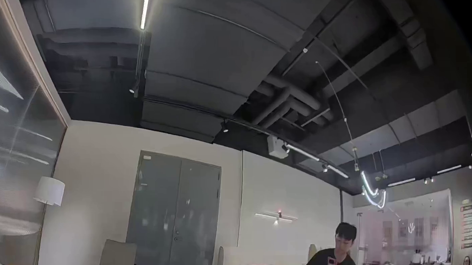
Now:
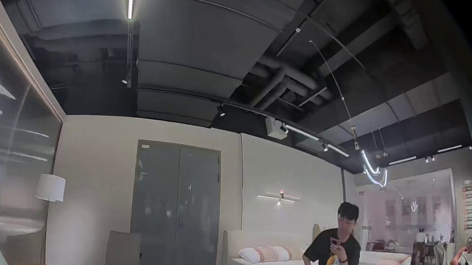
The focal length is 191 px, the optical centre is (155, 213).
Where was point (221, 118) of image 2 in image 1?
[223, 134]
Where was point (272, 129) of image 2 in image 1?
[273, 148]
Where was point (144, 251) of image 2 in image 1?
[138, 262]
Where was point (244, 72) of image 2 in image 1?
[250, 90]
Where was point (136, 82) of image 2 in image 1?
[143, 93]
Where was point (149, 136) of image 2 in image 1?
[151, 147]
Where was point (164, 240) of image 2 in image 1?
[159, 253]
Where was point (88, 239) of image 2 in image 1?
[83, 246]
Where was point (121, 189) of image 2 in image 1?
[119, 198]
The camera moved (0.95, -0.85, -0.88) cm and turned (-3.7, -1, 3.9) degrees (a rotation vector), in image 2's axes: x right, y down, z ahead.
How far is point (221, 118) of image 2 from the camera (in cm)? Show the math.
Same point in image 1: (223, 134)
Lens distortion: too large to triangulate
Depth by eye ~ 321.2 cm
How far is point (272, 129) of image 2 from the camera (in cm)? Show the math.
Same point in image 1: (273, 148)
Lens distortion: too large to triangulate
Depth by eye ~ 316.0 cm
